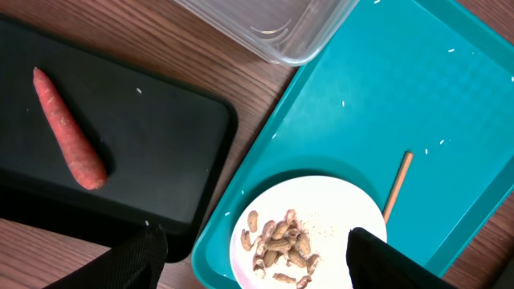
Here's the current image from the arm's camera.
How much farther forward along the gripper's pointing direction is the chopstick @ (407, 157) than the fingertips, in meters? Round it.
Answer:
Still 0.20 meters.
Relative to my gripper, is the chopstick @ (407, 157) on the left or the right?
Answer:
I'd say right.
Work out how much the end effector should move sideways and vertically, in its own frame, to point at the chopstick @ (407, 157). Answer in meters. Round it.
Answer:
Go 0.18 meters right and 0.07 meters down.
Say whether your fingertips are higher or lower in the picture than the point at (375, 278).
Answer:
The fingertips are higher in the picture.
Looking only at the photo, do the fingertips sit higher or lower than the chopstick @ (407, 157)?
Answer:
The fingertips are lower in the photo.
